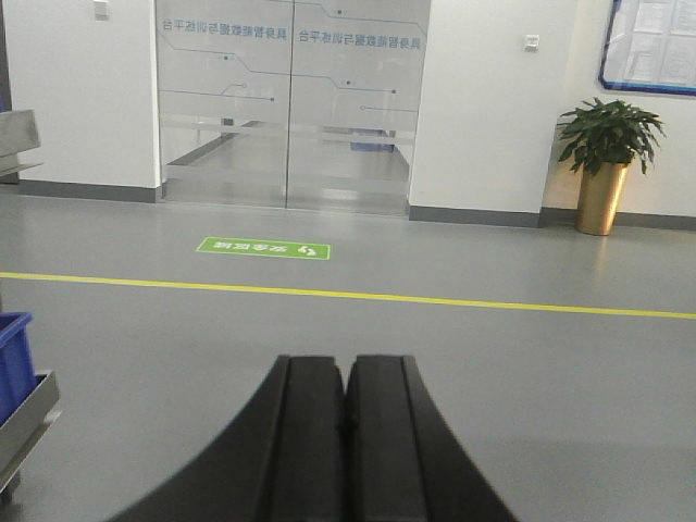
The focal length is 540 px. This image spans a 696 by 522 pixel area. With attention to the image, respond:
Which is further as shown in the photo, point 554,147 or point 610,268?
point 554,147

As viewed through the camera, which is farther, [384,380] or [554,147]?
[554,147]

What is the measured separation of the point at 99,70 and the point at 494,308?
297.0 cm

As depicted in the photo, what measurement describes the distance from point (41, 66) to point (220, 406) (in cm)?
304.4

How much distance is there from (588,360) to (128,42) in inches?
130.04

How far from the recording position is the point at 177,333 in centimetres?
205.5

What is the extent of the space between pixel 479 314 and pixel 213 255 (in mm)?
1422

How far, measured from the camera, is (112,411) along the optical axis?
1.59m

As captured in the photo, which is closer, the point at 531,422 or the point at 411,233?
the point at 531,422

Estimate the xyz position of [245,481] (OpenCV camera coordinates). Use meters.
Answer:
(-0.015, 0.040, 0.088)

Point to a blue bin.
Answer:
[12, 364]

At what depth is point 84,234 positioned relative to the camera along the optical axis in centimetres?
311.6

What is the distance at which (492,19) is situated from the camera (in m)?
3.52

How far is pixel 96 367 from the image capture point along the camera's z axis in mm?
1804

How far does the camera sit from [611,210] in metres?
3.77

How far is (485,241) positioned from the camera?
11.413 ft

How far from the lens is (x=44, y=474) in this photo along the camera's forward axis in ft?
4.38

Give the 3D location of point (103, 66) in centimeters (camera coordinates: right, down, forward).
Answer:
(-158.0, -115.5, 360.3)
